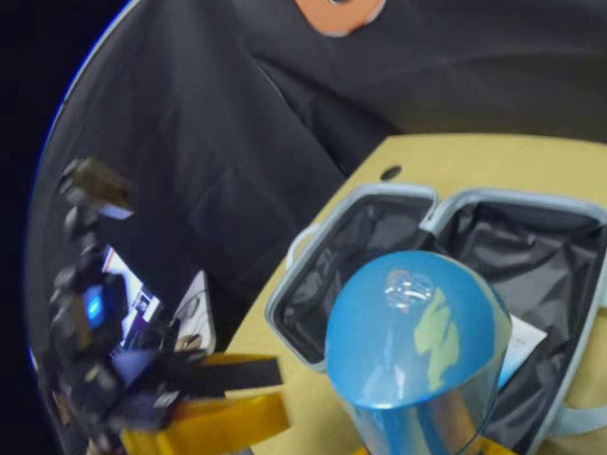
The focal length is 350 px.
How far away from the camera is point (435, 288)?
0.064m

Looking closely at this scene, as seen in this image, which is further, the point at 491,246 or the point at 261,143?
the point at 261,143

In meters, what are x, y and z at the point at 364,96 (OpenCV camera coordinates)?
(0.105, -0.326, 0.712)

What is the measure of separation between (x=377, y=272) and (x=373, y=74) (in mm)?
699

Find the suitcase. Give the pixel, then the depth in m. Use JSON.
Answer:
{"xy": [528, 199], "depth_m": 0.335}

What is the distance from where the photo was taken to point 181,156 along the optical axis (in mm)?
988

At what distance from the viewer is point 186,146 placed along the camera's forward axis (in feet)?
3.125

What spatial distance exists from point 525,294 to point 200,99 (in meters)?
0.840

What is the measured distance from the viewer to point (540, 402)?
0.212 meters

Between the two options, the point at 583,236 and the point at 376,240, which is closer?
the point at 583,236

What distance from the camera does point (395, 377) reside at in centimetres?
5.5

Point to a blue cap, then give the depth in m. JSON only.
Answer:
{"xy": [415, 354], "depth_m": 0.056}

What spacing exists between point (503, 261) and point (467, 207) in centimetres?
9.5

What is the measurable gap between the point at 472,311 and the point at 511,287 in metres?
0.339

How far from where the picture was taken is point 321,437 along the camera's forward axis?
15.44 inches

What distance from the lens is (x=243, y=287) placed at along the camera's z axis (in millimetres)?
1315

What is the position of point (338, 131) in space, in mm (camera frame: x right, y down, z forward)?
(68, -259, 812)

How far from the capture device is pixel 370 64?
2.111ft

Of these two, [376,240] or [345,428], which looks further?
[376,240]
